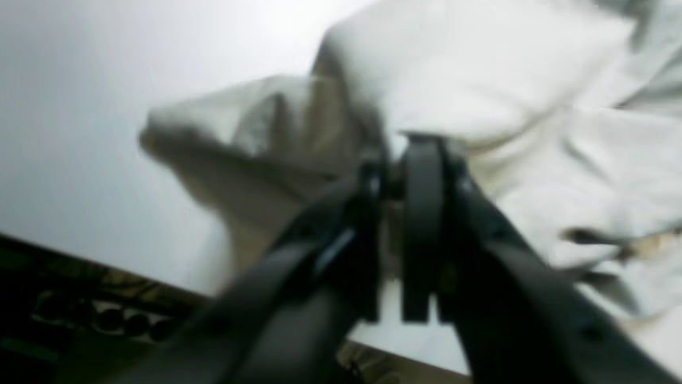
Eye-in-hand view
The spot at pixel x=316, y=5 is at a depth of 25 centimeters.
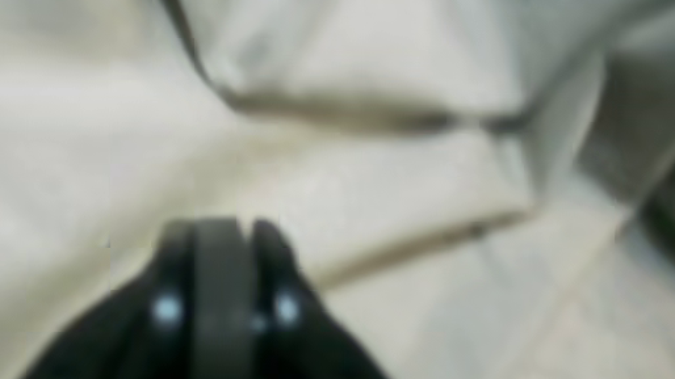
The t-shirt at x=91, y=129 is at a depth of 17 centimeters.
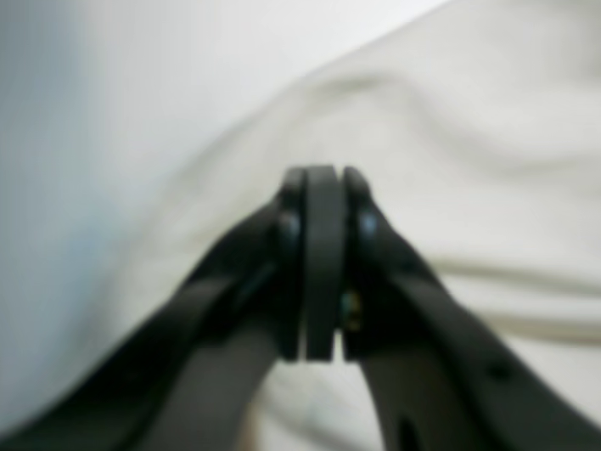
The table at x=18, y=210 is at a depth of 19 centimeters.
